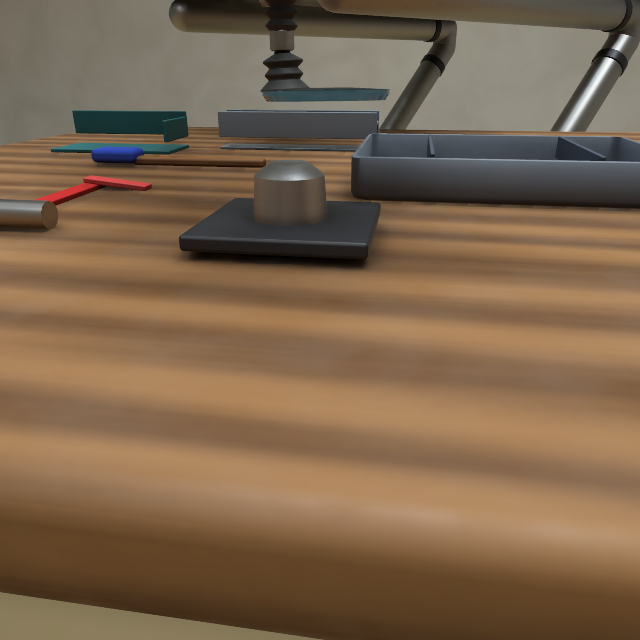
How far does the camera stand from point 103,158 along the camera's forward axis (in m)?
0.542

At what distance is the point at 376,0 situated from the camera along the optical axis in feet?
2.126

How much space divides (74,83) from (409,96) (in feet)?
11.848

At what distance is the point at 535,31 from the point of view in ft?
11.423

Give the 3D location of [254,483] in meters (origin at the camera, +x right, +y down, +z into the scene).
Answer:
(-0.014, 0.036, 0.124)

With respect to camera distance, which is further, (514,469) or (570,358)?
(570,358)

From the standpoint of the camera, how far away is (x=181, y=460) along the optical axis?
0.432 ft

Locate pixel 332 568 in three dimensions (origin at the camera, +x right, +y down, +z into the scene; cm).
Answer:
(0.3, 5.1, 11.7)

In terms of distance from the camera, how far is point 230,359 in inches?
6.99

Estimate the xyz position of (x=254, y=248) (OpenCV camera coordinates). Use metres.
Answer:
(-0.030, -0.033, 0.263)

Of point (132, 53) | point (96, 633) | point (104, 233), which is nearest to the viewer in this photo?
point (96, 633)

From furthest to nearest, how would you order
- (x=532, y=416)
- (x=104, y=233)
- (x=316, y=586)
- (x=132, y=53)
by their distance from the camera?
(x=132, y=53) → (x=104, y=233) → (x=532, y=416) → (x=316, y=586)

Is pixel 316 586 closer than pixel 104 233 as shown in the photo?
Yes

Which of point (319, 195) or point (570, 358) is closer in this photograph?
point (570, 358)

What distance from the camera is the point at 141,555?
0.125 meters

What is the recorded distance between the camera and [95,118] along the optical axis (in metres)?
0.669

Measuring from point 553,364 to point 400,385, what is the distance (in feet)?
0.165

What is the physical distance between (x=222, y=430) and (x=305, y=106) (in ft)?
13.168

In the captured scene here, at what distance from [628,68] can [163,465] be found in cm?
417.5

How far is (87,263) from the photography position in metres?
0.267

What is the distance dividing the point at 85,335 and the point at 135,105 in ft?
14.221

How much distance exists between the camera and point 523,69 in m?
3.573

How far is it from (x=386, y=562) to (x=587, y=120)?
40.53 inches
